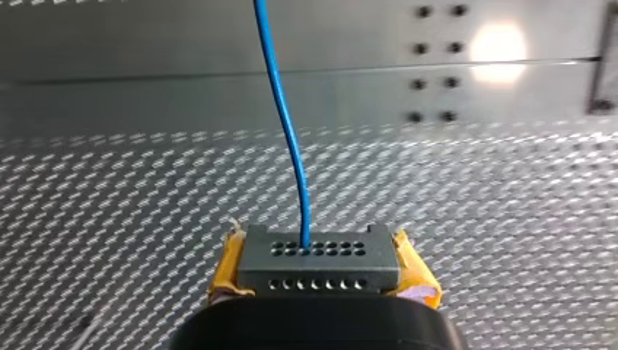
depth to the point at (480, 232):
44.8cm
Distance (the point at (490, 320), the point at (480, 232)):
10.7cm
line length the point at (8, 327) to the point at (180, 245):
23.2cm
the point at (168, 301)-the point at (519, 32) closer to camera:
the point at (519, 32)
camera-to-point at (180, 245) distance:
46.0cm
